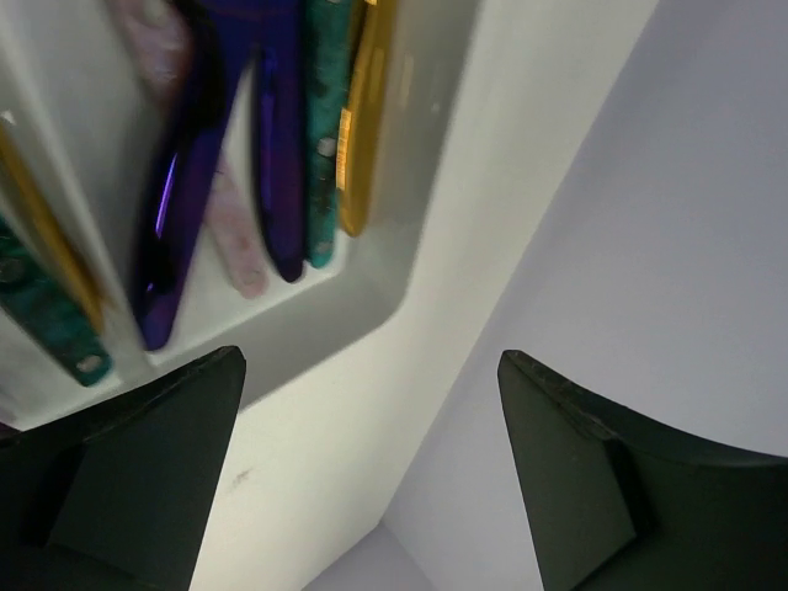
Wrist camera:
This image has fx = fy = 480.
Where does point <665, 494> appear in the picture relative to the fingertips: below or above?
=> below
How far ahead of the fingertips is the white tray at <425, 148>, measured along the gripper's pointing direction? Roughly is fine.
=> approximately 6 cm
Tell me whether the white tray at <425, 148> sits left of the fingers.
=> nope
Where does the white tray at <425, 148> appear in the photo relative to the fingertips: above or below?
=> above
